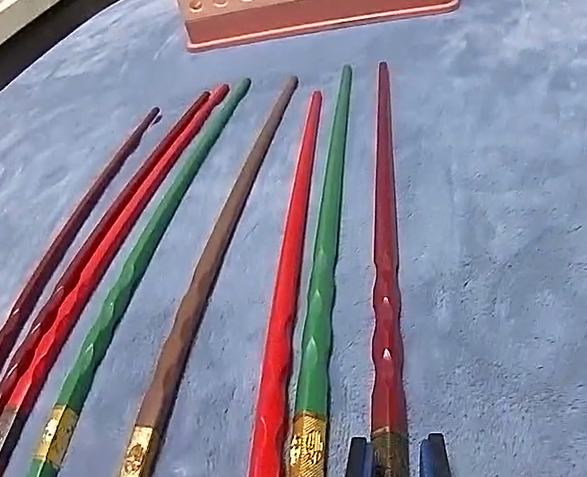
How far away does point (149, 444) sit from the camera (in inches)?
5.66

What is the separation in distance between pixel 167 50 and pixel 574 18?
28.1cm

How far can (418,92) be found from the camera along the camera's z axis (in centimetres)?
25.4

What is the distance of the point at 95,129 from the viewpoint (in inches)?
12.58

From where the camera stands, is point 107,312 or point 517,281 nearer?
point 517,281

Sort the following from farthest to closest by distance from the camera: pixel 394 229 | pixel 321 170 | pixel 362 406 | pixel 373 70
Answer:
pixel 373 70, pixel 321 170, pixel 394 229, pixel 362 406

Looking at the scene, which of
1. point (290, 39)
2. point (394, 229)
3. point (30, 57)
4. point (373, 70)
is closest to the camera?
point (394, 229)

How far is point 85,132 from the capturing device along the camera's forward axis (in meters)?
0.323

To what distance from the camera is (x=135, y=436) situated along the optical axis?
0.479 feet

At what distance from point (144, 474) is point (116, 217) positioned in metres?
0.126

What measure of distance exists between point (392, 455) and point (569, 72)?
8.29 inches

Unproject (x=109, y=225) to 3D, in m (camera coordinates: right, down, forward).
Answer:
(-0.080, -0.008, 0.232)

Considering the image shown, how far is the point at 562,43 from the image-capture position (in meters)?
0.267

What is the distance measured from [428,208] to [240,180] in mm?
79

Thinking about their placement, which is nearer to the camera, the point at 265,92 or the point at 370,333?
the point at 370,333

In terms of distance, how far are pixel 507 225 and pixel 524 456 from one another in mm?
83

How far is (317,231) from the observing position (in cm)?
19.2

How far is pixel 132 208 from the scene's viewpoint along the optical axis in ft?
0.763

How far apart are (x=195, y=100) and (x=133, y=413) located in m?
0.197

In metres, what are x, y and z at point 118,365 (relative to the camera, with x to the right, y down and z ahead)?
(-0.059, 0.040, 0.174)

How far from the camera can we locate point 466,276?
163mm

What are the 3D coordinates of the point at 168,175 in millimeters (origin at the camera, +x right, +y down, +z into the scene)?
(-58, -30, 252)

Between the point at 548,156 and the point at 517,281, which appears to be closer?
the point at 517,281
